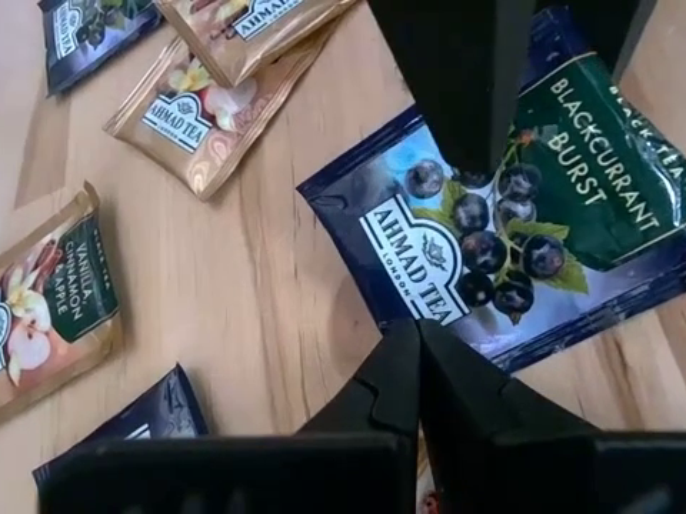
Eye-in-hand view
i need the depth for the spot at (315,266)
10.3 centimetres
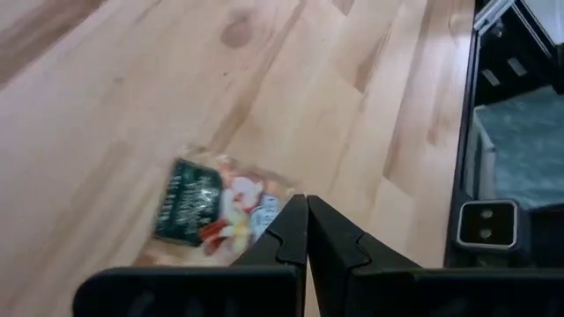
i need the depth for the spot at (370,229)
21.5 centimetres
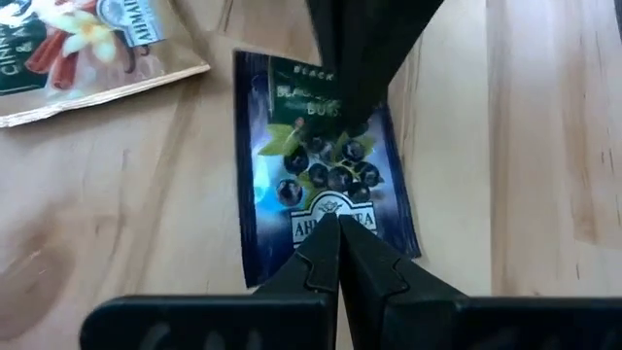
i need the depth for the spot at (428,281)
6.3 centimetres
